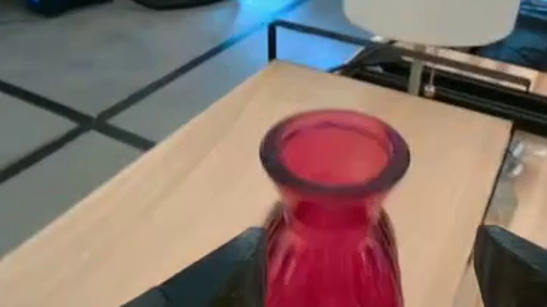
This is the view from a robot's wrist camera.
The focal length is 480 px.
Question: How far does the TCP still need to travel forward to reach the level of the vase located at (330, 249)? I need it in millimetres. Return JSON.
Answer: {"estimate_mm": 10}

Question: Homework: in the wrist camera image, how far above or below the gripper axis is the vase located at (330, 249)? I need it in millimetres. Return JSON. Count up as positive.
Answer: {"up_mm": -6}

Question: side-to-side offset of the vase located at (330, 249) from fingertips
I need it in millimetres. Return JSON. Use signs: + is left.
Answer: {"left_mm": 11}

